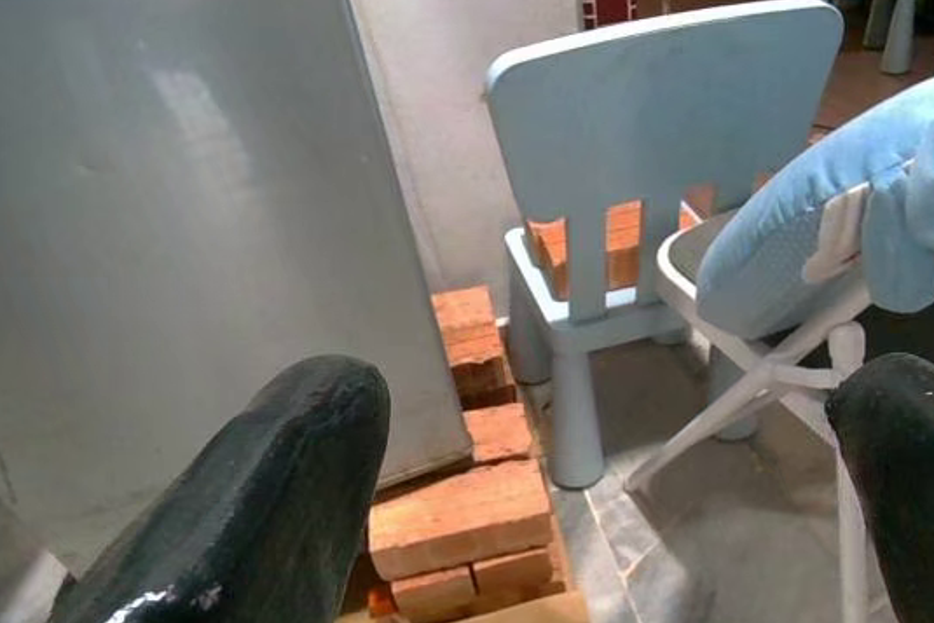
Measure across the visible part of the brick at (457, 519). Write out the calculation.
Real size ≈ 9.8 cm
Opposite edges: (448, 479), (468, 562)
Size in the image = √((468 - 448)² + (562 - 479)²) = 85 px
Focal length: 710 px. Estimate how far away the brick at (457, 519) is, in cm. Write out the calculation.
Depth = focal length × real size / size in the image = 710 × 9.8 / 85 = 81.9 cm
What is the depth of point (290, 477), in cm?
7.0
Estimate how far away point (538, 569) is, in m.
0.84
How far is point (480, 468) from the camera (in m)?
0.84
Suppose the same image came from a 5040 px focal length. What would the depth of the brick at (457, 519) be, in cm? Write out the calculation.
Depth = focal length × real size / size in the image = 5040 × 9.8 / 85 = 581.1 cm
